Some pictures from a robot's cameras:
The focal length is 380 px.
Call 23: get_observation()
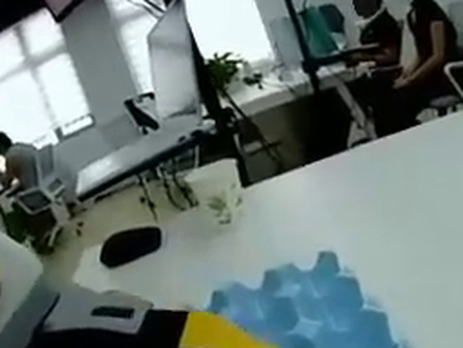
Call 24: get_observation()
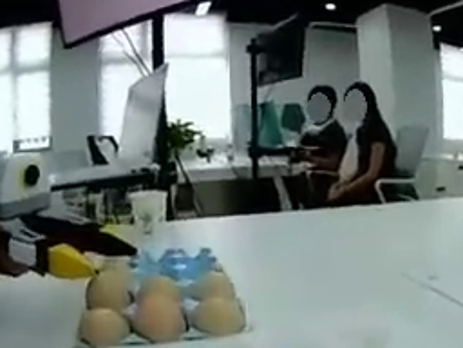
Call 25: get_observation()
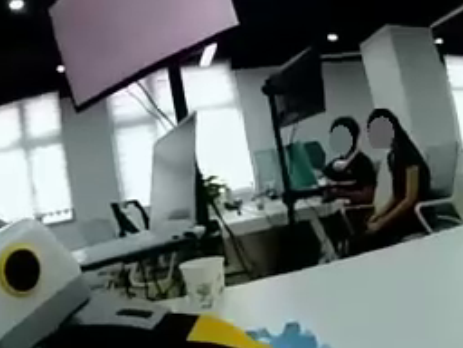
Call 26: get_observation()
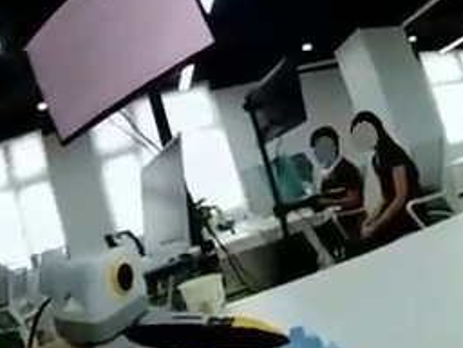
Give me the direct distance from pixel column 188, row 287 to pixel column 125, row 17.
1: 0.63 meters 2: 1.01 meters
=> 1
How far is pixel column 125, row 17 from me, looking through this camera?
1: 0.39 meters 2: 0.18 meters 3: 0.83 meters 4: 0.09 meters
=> 3
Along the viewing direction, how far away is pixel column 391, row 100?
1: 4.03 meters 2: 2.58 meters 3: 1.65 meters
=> 1
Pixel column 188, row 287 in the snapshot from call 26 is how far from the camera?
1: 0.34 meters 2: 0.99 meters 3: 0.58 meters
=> 3
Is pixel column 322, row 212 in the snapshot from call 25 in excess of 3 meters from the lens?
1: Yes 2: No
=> 2
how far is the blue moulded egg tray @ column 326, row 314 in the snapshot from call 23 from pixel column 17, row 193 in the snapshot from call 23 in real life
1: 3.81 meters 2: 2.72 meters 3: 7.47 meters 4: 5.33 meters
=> 1
